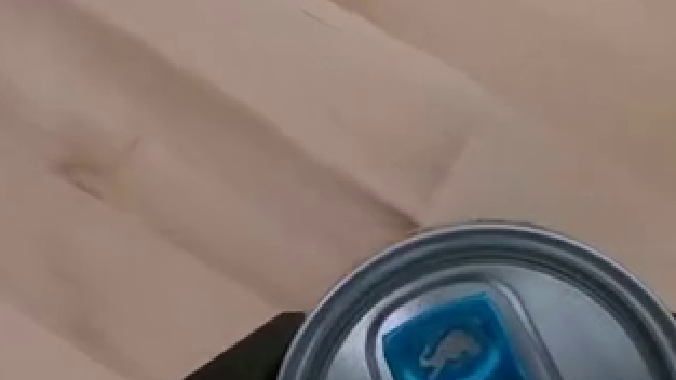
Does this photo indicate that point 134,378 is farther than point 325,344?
Yes

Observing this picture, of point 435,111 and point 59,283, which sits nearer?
point 435,111

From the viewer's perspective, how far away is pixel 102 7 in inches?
9.29

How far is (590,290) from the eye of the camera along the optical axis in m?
0.08

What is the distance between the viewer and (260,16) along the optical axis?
0.736 feet

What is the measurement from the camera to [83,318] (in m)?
0.23

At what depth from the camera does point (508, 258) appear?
8.1 centimetres

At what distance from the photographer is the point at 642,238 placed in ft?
0.65

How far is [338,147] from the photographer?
0.715ft

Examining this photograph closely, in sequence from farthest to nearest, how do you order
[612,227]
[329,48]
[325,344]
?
1. [329,48]
2. [612,227]
3. [325,344]

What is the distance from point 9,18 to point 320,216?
0.403 ft

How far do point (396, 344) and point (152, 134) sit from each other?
0.558 ft

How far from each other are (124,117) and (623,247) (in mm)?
161

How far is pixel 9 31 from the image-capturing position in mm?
243

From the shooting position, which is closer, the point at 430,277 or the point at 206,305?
the point at 430,277

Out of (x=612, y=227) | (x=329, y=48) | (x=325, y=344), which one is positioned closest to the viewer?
(x=325, y=344)

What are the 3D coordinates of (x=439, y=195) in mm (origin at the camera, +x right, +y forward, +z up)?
(31, 211, -2)

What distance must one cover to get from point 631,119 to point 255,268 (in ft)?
0.40

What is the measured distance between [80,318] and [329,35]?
12.1cm

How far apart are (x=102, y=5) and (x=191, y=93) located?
0.137ft

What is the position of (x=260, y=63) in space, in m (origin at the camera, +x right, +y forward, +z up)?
(-0.023, 0.224, 0.039)

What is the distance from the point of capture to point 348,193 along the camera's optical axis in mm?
217

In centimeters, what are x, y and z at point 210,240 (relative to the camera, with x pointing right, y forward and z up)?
(-3.9, 22.6, -1.6)
